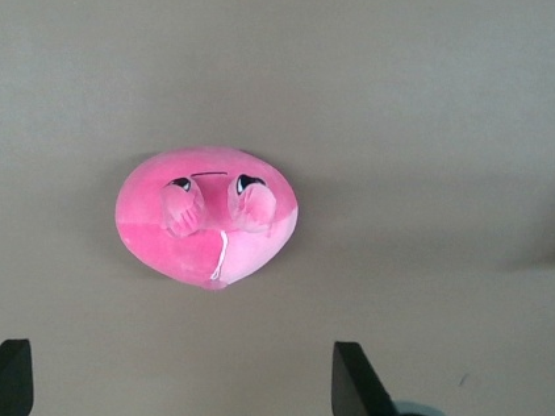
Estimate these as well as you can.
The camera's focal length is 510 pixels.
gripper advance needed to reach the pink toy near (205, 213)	0.302 m
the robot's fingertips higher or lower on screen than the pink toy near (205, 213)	lower
